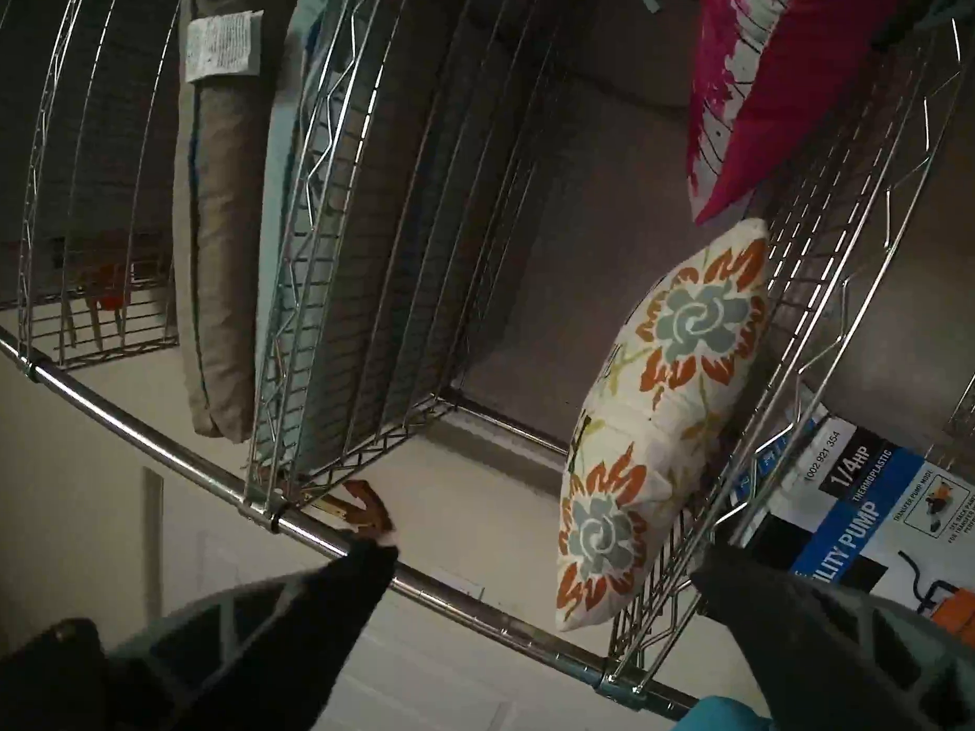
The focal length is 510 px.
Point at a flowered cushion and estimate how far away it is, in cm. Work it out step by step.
Pixel: (662, 398)
Edges: (557, 625), (744, 220)
Span in pixels = √((744 - 557)² + (625 - 220)²) = 446 px
Actual span ≈ 31.6 cm
Depth = focal length · actual span / span in pixels = 510 · 31.6 / 446 = 36.1 cm
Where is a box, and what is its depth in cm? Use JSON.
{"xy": [867, 517], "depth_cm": 36.4}
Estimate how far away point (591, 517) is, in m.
0.377
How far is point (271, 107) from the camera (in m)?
0.389
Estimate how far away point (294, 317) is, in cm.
39.8
